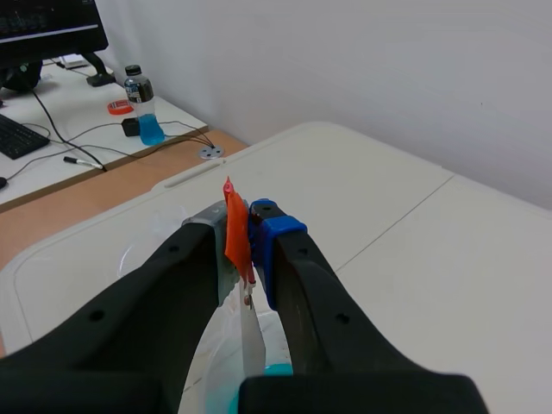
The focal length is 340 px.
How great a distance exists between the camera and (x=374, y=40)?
1.838ft

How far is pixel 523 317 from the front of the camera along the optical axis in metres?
0.316

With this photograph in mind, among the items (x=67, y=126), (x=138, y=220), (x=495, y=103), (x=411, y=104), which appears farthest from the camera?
(x=67, y=126)

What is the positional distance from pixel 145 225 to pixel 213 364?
208 mm

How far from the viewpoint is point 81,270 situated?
1.209ft

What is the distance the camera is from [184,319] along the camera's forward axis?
0.088 metres

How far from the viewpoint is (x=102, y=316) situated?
0.212 ft

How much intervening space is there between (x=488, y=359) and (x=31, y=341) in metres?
0.408

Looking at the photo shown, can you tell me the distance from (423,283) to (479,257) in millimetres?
79

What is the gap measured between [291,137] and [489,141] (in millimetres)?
307

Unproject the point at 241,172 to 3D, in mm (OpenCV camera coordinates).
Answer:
(-59, -48, 511)

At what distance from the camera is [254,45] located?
2.547 ft

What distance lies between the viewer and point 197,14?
2.886ft

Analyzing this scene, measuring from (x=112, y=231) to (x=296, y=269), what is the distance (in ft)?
1.296

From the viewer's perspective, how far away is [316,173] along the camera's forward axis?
506 mm

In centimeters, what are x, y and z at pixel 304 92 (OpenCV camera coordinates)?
(5.0, -24.4, 73.3)

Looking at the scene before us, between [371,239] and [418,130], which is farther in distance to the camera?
[418,130]

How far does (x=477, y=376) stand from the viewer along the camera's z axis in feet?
0.904

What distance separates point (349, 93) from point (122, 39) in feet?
3.556

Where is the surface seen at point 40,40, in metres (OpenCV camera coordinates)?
(-0.785, -0.537, 1.090)

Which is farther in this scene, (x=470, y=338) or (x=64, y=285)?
(x=64, y=285)

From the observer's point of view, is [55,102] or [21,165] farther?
[55,102]

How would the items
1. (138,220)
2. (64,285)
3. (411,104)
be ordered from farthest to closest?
1. (411,104)
2. (138,220)
3. (64,285)
